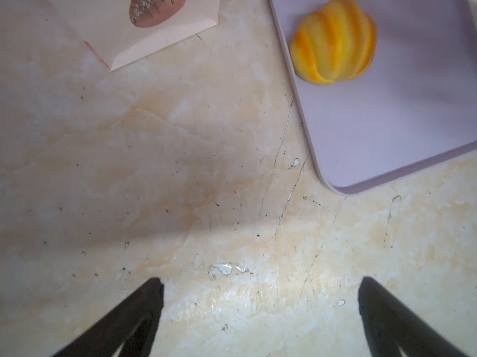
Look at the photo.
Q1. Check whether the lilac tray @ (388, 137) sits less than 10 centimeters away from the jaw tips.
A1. No

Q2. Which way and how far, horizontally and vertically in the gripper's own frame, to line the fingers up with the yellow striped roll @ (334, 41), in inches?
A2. It's 2.7 inches to the right and 4.2 inches up.

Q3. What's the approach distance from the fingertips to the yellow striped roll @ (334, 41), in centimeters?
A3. 14.7 centimeters ahead.

